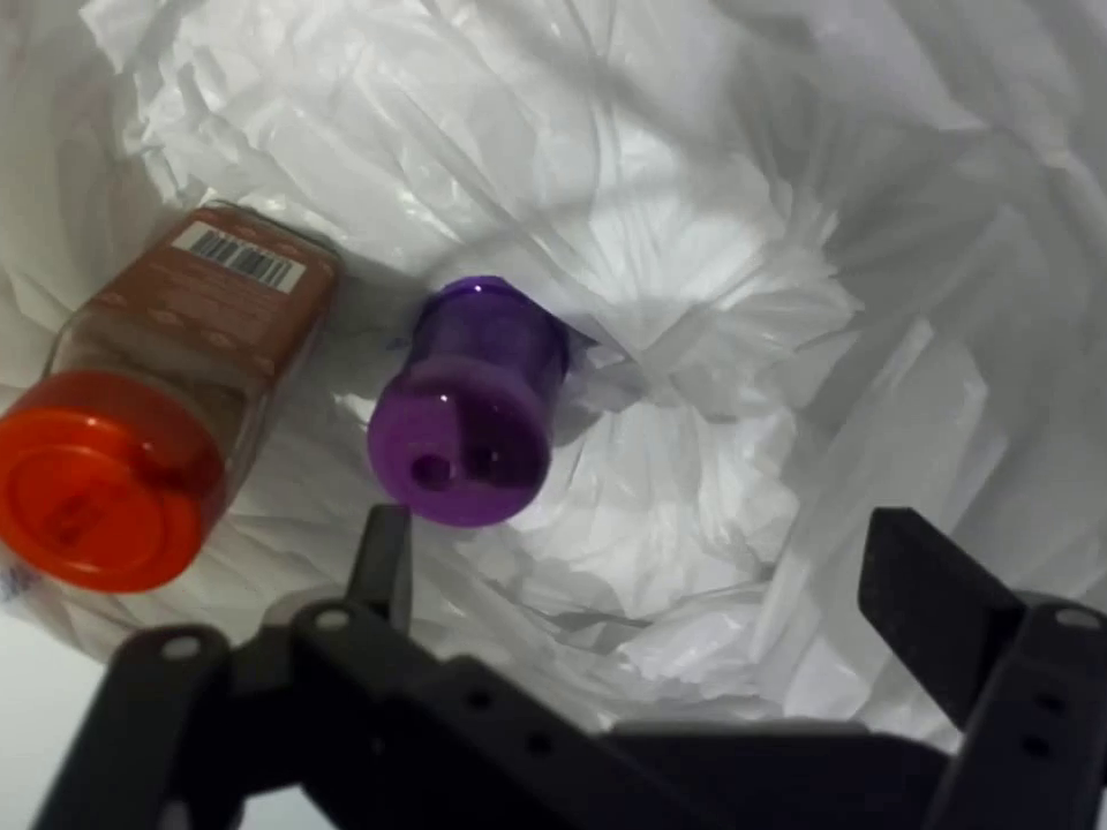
real length of the purple container: 65 millimetres
red-lidded brown bottle visible: Yes
